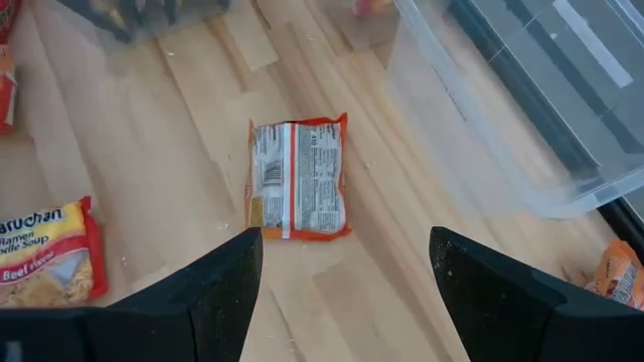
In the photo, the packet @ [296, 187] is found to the left of the gripper.
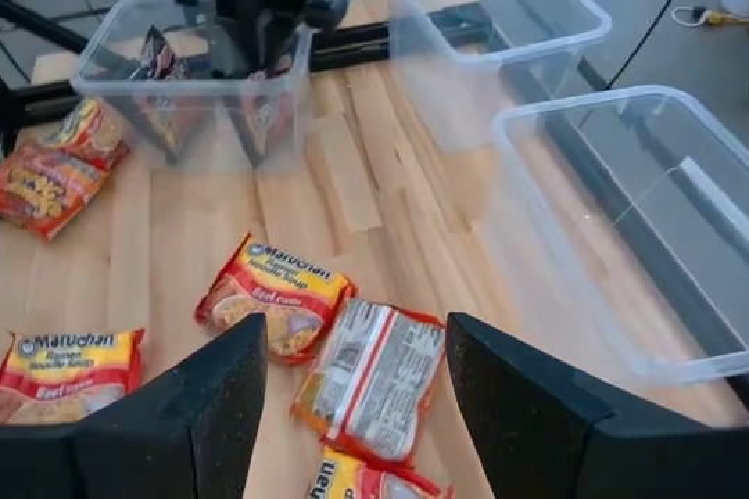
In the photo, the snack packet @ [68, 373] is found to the left of the gripper.
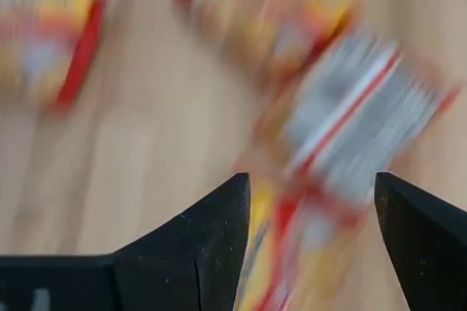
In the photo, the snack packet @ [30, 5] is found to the left of the gripper.
